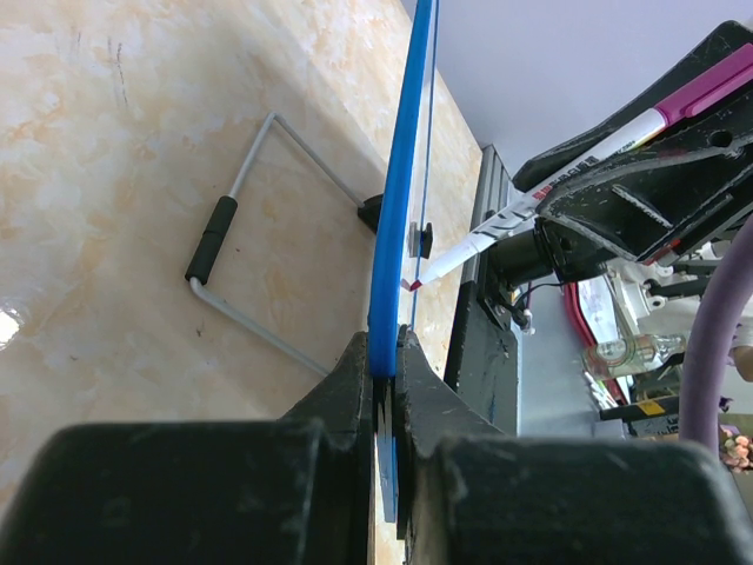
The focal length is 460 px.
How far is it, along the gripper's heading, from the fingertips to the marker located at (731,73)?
Something like 10.4 cm.

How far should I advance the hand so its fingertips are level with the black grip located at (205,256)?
Approx. 7.2 cm.

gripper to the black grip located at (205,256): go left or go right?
Left, no doubt.

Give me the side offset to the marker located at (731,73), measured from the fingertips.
Around 13.9 cm right.

